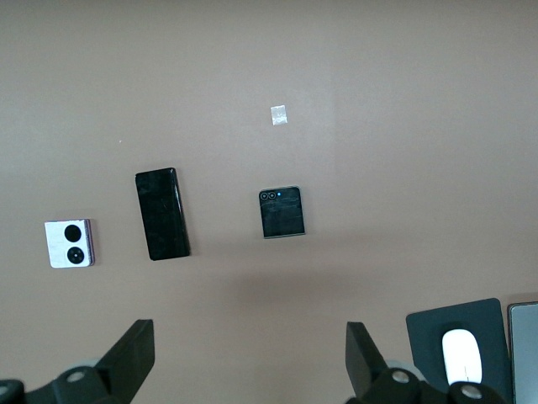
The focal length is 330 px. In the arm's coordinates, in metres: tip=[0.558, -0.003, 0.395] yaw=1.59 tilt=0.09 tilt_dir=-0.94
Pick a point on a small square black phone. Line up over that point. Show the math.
Small square black phone: pixel (281, 206)
Spot straight below the gripper: (282, 209)
Offset right in the image ≈ -0.002 m
Offset up in the image ≈ 0.006 m
Image right, in the arm's axes = (cos(yaw), sin(yaw)) = (cos(1.59), sin(1.59)) = (-0.019, 1.000)
Image up, in the arm's axes = (-sin(yaw), cos(yaw)) = (-1.000, -0.019)
Move = offset right × image right + offset up × image up = -0.002 × (-0.019, 1.000) + 0.006 × (-1.000, -0.019) = (-0.006, -0.002) m
Goal = tip + move = (0.558, -0.003) + (-0.006, -0.002) = (0.552, -0.005) m
Length of the move = √((-0.006)² + (-0.002)²) = 0.006 m
Lined up already (within 0.02 m)? 0.006 < 0.02, so yes
